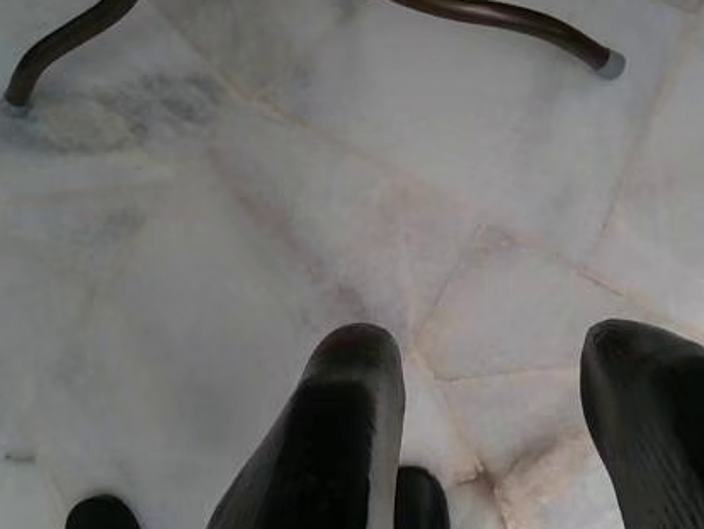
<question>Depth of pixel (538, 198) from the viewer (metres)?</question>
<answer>0.679 metres</answer>
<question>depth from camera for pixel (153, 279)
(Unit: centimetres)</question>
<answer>73.0 centimetres</answer>
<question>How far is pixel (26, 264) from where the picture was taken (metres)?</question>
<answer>0.760 metres</answer>
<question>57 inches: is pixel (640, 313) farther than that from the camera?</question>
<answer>no</answer>
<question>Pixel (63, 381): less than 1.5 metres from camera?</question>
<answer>yes</answer>
